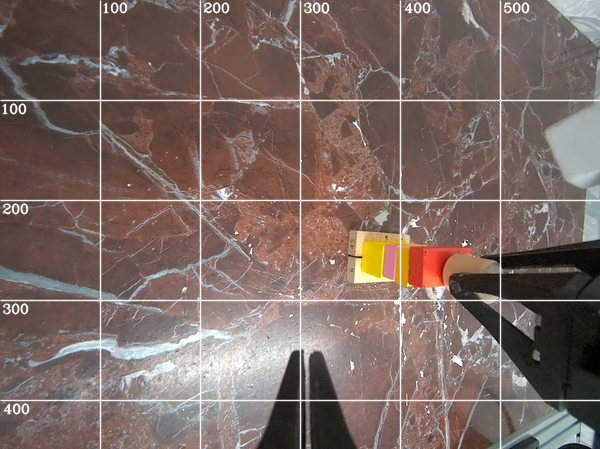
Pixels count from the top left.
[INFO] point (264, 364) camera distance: 0.238 metres.
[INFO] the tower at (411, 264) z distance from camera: 0.202 metres.
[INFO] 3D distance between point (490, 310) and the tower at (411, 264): 0.058 metres.
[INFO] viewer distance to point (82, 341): 0.184 metres.
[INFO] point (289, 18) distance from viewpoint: 0.233 metres.
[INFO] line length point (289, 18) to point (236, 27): 0.053 metres.
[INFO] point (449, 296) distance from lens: 0.342 metres.
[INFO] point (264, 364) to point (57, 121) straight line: 0.234 metres.
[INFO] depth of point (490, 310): 0.162 metres.
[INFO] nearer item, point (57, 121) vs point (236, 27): Point (57, 121).
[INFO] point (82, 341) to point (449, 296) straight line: 0.392 metres.
